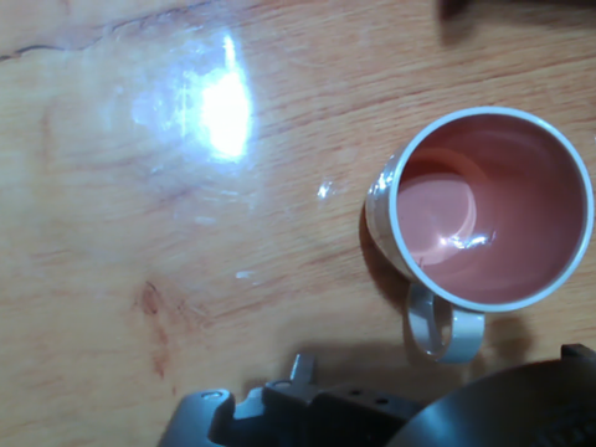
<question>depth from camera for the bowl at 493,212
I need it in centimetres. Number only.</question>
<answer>29.8</answer>
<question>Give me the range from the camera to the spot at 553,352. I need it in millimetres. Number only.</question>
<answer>324</answer>
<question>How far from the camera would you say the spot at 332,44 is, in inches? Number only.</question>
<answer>12.3</answer>
